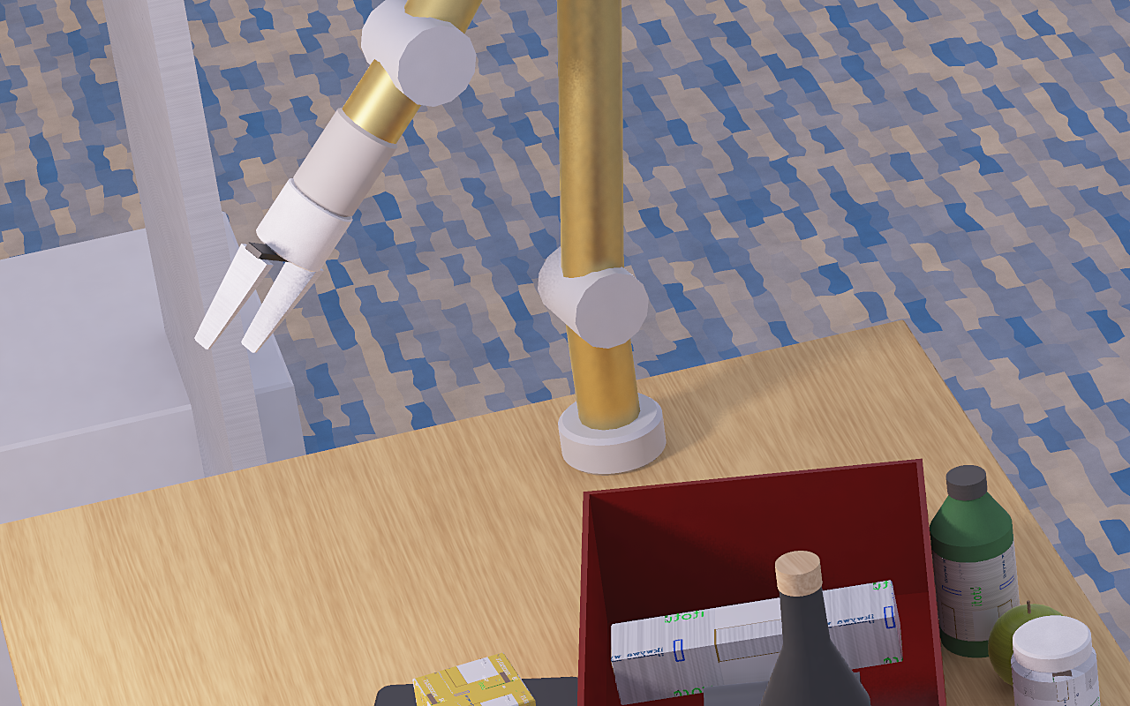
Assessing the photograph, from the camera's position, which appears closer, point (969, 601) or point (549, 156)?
point (969, 601)

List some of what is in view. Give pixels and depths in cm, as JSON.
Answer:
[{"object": "bottle", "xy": [972, 562], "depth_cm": 351.8}, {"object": "jar", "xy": [1054, 664], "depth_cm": 336.2}]

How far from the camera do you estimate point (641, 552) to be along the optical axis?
11.910 ft

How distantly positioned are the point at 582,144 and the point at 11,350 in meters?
1.37

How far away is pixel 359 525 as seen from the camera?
384.3 centimetres

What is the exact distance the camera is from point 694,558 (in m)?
3.63

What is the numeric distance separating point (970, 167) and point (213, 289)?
1.66 m

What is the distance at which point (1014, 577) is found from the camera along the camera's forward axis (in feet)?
11.64

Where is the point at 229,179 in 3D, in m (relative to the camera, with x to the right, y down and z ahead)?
(-0.425, -0.220, 5.993)

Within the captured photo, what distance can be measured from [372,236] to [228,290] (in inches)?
85.13

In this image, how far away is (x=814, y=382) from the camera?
395.5cm

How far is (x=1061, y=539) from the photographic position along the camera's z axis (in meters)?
5.00

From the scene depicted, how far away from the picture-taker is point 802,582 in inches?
123.14

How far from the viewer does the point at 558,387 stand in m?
5.42

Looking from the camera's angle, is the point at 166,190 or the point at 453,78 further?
the point at 166,190

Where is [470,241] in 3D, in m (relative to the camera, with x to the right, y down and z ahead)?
(-0.116, -0.136, 5.762)

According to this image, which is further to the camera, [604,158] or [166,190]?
[166,190]

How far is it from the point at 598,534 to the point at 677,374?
15.69 inches
